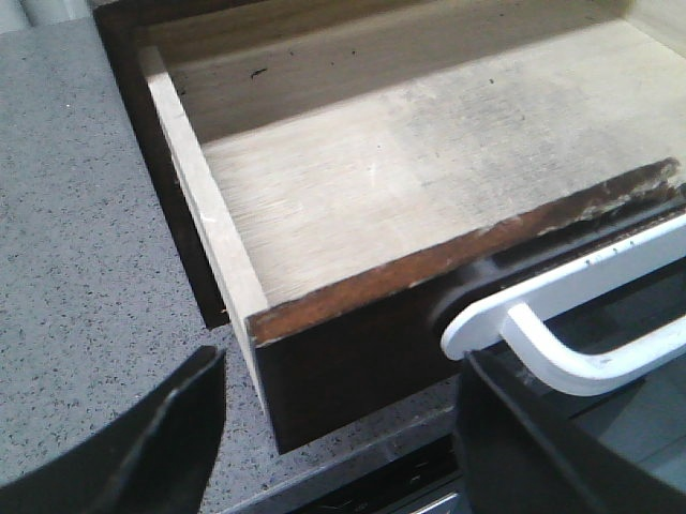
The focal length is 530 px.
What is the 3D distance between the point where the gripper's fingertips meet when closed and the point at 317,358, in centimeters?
2.7

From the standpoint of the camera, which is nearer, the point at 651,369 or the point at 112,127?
the point at 651,369

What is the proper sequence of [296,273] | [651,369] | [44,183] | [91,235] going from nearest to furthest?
[651,369]
[296,273]
[91,235]
[44,183]

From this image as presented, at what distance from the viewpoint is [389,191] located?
0.263 meters

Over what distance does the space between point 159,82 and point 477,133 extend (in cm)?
16.7

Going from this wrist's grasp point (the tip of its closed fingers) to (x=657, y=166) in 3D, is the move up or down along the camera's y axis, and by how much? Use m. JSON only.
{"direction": "up", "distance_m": 0.054}

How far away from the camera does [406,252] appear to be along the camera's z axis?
0.239m

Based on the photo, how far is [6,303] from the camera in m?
0.361

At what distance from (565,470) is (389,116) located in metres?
0.251

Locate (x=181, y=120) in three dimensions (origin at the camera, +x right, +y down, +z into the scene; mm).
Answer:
(-62, -44, 202)

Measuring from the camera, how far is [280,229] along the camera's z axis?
24.8 centimetres

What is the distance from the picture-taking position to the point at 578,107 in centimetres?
30.7

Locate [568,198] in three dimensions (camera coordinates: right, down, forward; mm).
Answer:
(65, -11, 154)

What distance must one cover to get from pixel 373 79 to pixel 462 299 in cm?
20.5

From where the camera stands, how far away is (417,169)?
0.273 m

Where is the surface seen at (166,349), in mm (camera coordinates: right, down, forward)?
(-112, 72, 335)

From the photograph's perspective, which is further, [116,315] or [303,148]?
[116,315]

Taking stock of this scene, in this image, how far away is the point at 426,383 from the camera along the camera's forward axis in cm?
19.1

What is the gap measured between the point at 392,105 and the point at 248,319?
0.691ft

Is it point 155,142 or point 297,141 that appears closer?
point 155,142

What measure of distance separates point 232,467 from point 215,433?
20.5cm

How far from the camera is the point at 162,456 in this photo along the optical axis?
76mm

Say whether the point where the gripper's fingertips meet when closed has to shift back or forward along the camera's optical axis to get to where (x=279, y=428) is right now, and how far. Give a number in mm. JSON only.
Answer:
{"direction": "forward", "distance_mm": 48}

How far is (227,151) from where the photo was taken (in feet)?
0.925

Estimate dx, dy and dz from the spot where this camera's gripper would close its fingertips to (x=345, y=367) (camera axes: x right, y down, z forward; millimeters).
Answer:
(1, 5, 37)

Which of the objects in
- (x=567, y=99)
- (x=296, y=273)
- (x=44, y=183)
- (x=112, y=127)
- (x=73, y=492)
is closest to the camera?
(x=73, y=492)

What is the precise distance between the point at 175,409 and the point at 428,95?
0.876 feet
